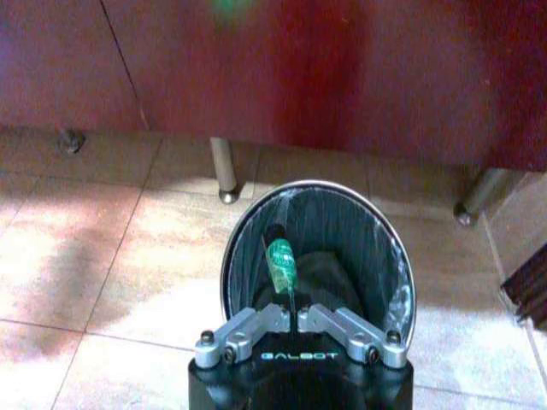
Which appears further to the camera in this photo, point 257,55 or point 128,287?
point 128,287

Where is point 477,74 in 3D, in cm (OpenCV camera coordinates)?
(31.5, -16.0, 42.7)

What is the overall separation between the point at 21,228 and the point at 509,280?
1165 mm

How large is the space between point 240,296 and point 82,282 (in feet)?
1.57

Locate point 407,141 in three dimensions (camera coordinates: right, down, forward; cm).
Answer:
(24.9, -9.9, 52.1)

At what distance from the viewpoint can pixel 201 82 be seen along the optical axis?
496 millimetres

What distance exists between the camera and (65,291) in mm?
630

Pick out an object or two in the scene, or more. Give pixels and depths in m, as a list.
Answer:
- bin (389, 247): 0.372 m

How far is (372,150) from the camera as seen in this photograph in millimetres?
545

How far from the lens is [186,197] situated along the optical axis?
0.76m

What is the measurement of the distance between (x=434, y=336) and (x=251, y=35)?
562mm

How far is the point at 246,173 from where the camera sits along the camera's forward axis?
2.596ft

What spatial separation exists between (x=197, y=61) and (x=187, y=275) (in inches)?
14.10

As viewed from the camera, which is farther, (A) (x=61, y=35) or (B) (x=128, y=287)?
(B) (x=128, y=287)

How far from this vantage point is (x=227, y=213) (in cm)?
73.0

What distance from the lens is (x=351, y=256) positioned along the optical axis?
44.8 cm

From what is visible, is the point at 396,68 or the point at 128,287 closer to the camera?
the point at 396,68

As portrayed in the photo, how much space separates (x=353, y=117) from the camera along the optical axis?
0.50 m
